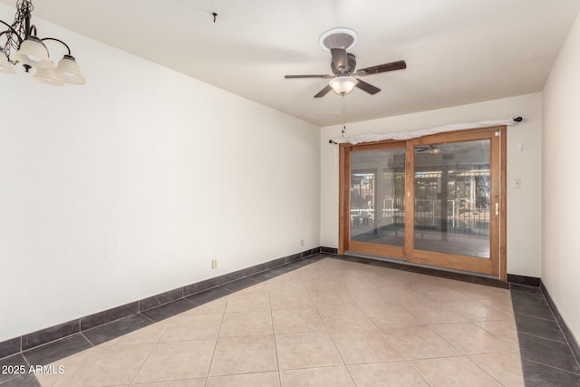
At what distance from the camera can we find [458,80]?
335cm

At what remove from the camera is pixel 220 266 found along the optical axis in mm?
3750

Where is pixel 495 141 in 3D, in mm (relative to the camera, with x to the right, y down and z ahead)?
(2954, -743, 4027)

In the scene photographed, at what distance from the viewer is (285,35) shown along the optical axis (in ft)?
7.98

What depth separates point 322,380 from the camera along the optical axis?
185 cm

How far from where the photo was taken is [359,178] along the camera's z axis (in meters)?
5.46

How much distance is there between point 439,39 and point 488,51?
2.05 ft

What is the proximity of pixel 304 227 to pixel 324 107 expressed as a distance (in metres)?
2.23

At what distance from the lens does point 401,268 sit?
4555 millimetres

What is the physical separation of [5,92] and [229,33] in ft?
5.74

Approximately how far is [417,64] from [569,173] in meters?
1.68

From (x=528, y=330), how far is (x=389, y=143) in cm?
329

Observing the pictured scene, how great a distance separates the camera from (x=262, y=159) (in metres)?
4.39

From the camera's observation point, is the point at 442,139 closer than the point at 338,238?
Yes

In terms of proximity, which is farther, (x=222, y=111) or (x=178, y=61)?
(x=222, y=111)

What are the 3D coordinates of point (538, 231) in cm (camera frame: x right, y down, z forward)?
(330, 51, 371)

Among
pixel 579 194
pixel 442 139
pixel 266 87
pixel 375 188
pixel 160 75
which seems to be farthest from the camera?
pixel 375 188

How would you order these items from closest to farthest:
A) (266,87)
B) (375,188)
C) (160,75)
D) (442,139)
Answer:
(160,75), (266,87), (442,139), (375,188)

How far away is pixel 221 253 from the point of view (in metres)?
3.76

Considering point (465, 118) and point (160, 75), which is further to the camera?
point (465, 118)

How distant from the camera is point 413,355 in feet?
7.00

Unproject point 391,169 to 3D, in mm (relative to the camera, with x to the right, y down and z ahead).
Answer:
(1837, -441, 5043)

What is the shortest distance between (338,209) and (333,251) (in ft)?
2.78
